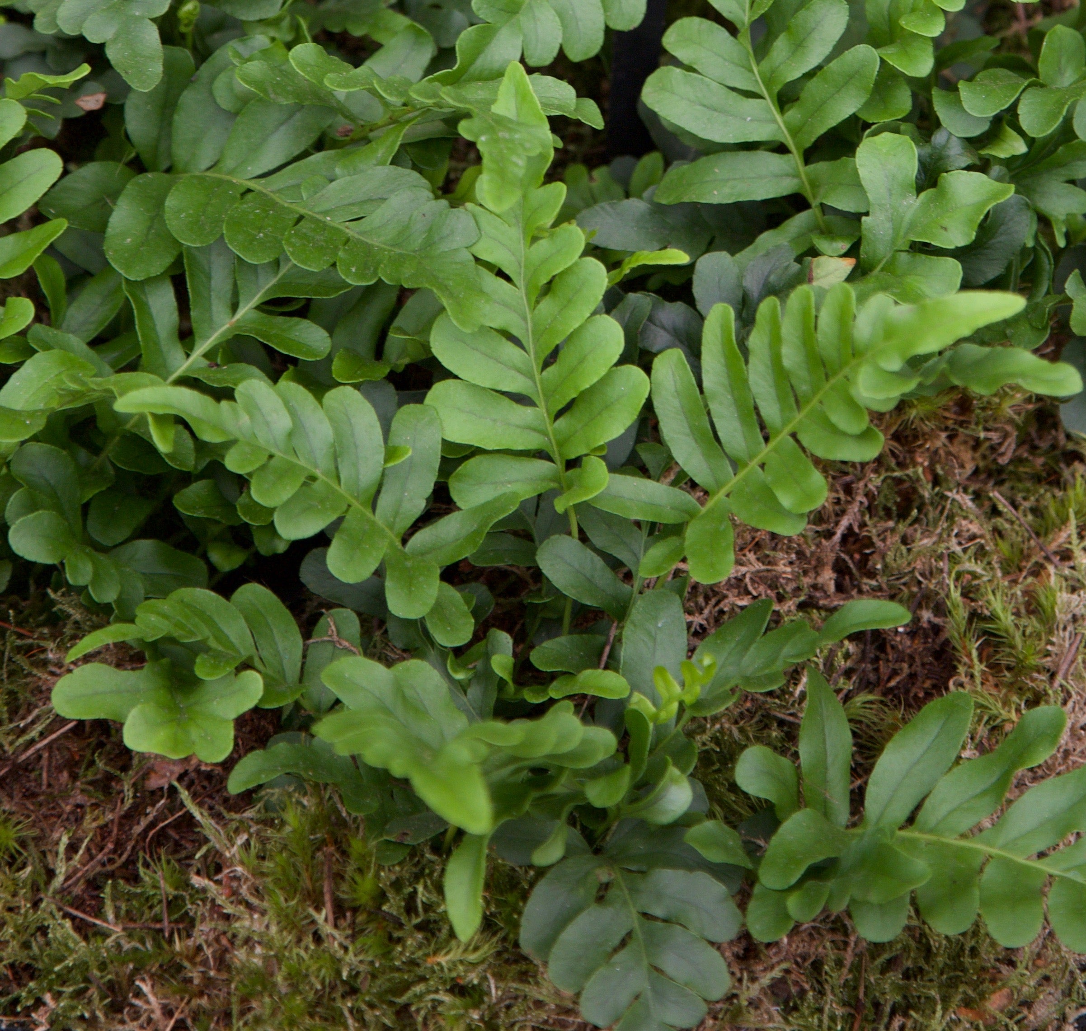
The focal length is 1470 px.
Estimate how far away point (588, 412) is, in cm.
38.9
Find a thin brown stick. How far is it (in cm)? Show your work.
Position in the image: (329, 889)
Edge pixels: (328, 845), (330, 926)
Size in the image = sqrt((330 - 328)^2 + (926 - 845)^2) = 81 px
True size: about 2.1 cm
Distance = focal length * true size / size in the image = 1470 * 2.1 / 81 = 38.1 cm
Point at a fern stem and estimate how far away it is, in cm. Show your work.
Position in the image: (783, 131)
Edge pixels: (742, 31), (825, 231)
Size in the image = sqrt((825 - 742)^2 + (231 - 31)^2) = 217 px
True size: about 6.3 cm
Distance = focal length * true size / size in the image = 1470 * 6.3 / 217 = 42.7 cm
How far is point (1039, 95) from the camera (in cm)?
41.2
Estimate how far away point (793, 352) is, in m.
0.36
